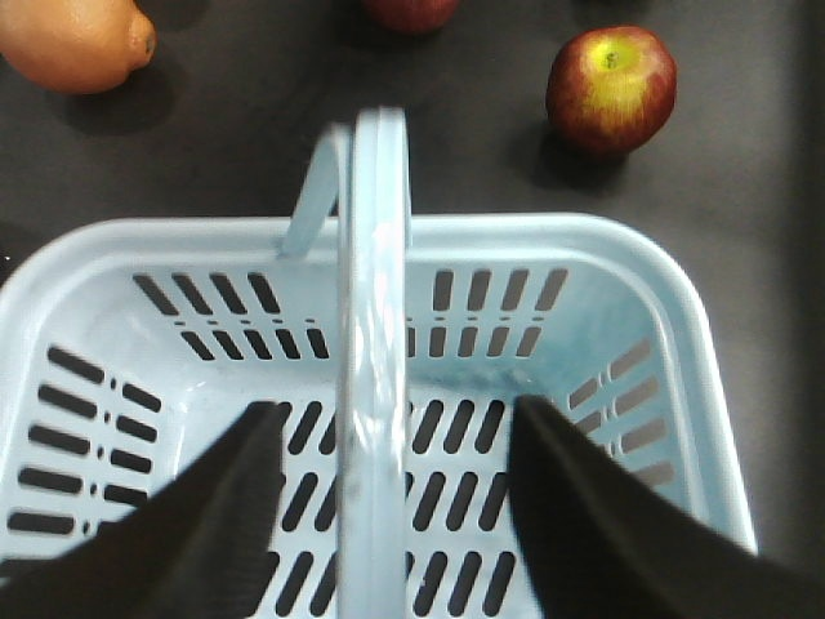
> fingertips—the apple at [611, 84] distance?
Roughly 0.319 metres.
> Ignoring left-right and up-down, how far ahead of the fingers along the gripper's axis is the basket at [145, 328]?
Roughly 0.177 metres.
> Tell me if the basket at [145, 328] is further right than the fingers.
No.
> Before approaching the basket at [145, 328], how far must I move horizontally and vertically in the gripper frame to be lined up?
Left by 0.118 metres; down by 0.063 metres.
